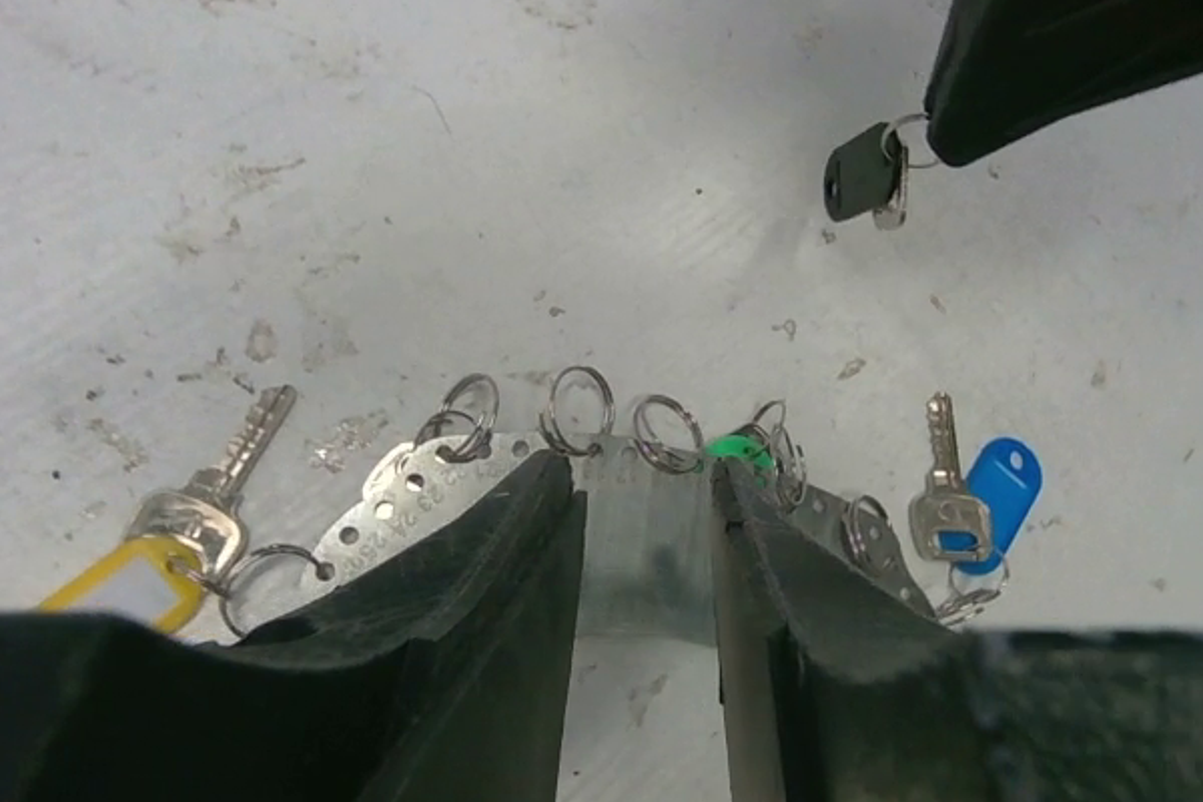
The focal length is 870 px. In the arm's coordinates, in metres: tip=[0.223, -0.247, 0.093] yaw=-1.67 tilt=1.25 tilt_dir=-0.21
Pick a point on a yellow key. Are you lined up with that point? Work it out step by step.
Yellow key: at (133, 586)
Spot straight below the gripper: (546, 540)
Error right in the picture: about -0.092 m
Error up in the picture: about -0.016 m
Picture right, in the arm's axes = (cos(yaw), sin(yaw)) = (cos(-1.67), sin(-1.67)) = (-0.099, -0.995)
Picture up, in the arm's axes = (-sin(yaw), cos(yaw)) = (0.995, -0.099)
Move = error right * picture right + error up * picture up = -0.092 * (-0.099, -0.995) + (-0.016) * (0.995, -0.099) = (-0.007, 0.093) m
Goal = tip + move = (0.223, -0.247) + (-0.007, 0.093) = (0.216, -0.154) m
Length of the move = sqrt((-0.007)^2 + 0.093^2) = 0.093 m
Lined up (within 0.02 m)? 0.093 >= 0.02, so no
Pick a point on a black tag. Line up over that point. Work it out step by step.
Black tag: at (859, 185)
Spot straight below the gripper: (546, 540)
Error right in the picture: about 0.065 m
Error up in the picture: about 0.086 m
Picture right, in the arm's axes = (cos(yaw), sin(yaw)) = (cos(-1.67), sin(-1.67)) = (-0.099, -0.995)
Picture up, in the arm's axes = (-sin(yaw), cos(yaw)) = (0.995, -0.099)
Move = error right * picture right + error up * picture up = 0.065 * (-0.099, -0.995) + 0.086 * (0.995, -0.099) = (0.079, -0.073) m
Goal = tip + move = (0.223, -0.247) + (0.079, -0.073) = (0.302, -0.320) m
Length of the move = sqrt(0.079^2 + (-0.073)^2) = 0.108 m
Lined up before moving (within 0.02 m)? 0.108 >= 0.02, so no
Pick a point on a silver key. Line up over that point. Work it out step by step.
Silver key: at (947, 512)
Spot straight below the gripper: (546, 540)
Error right in the picture: about 0.120 m
Error up in the picture: about 0.015 m
Picture right, in the arm's axes = (cos(yaw), sin(yaw)) = (cos(-1.67), sin(-1.67)) = (-0.099, -0.995)
Picture up, in the arm's axes = (-sin(yaw), cos(yaw)) = (0.995, -0.099)
Move = error right * picture right + error up * picture up = 0.120 * (-0.099, -0.995) + 0.015 * (0.995, -0.099) = (0.003, -0.121) m
Goal = tip + move = (0.223, -0.247) + (0.003, -0.121) = (0.226, -0.368) m
Length of the move = sqrt(0.003^2 + (-0.121)^2) = 0.121 m
Lined up before moving (within 0.02 m)? 0.121 >= 0.02, so no
